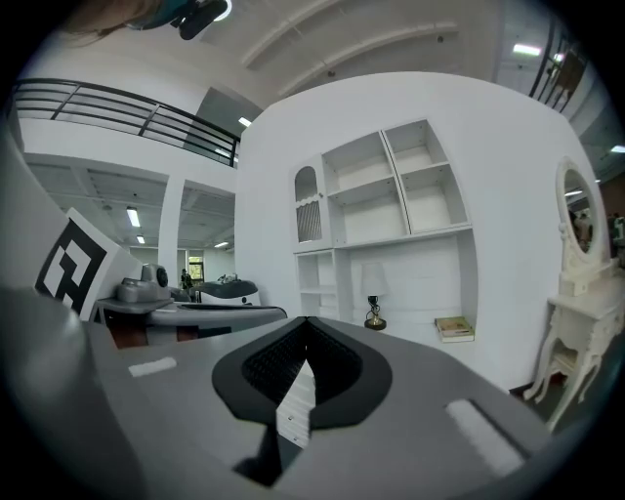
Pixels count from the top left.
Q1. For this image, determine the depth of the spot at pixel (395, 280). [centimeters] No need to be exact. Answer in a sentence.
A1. The distance between the lens and the spot at pixel (395, 280) is 83 cm.

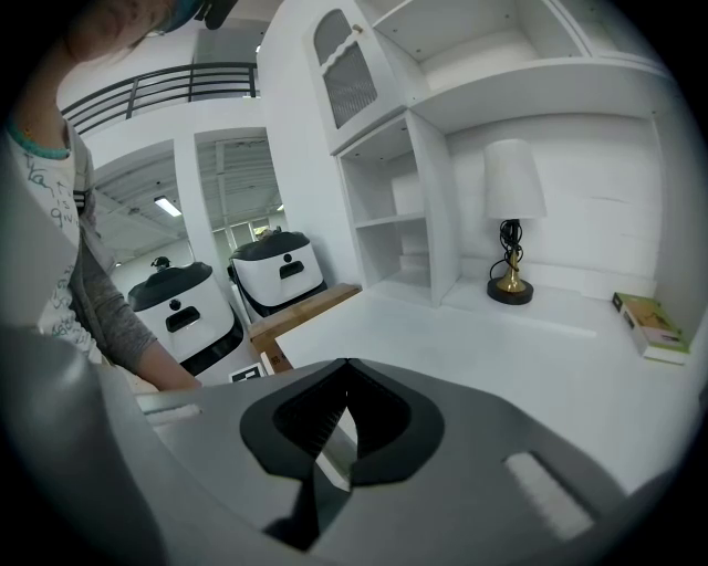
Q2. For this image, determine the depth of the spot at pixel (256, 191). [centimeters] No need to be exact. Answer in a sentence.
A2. The distance between the lens and the spot at pixel (256, 191) is 339 cm.

